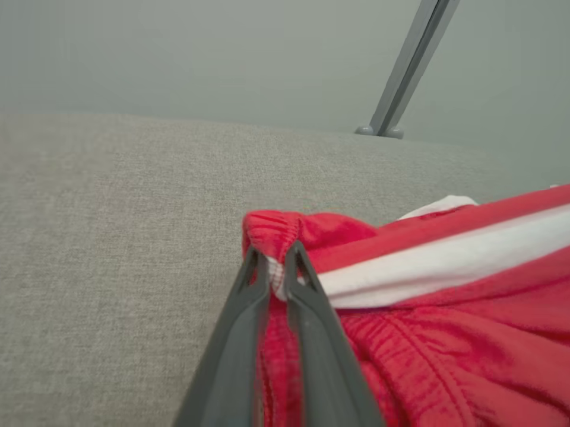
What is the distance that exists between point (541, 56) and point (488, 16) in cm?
15.7

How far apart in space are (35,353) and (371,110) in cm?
60.1

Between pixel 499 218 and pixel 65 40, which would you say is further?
pixel 65 40

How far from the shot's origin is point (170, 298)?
0.130m

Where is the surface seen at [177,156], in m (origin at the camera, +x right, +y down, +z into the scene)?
(-0.080, -0.042, 0.218)

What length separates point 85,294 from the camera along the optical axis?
125mm

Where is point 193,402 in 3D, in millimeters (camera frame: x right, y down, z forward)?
(-17, 36, 52)

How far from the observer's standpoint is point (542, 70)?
561 millimetres

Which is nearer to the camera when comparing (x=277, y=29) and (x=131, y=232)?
(x=131, y=232)

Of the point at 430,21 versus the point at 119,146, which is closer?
the point at 119,146

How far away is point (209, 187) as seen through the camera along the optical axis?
193 millimetres

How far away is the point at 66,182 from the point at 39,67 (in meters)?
0.408

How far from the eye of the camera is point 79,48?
0.426 m

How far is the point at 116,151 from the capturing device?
0.692 ft

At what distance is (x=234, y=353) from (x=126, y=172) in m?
0.172

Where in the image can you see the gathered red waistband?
[284, 228]

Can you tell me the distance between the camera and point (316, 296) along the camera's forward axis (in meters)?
0.077

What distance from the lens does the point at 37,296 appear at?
121 millimetres
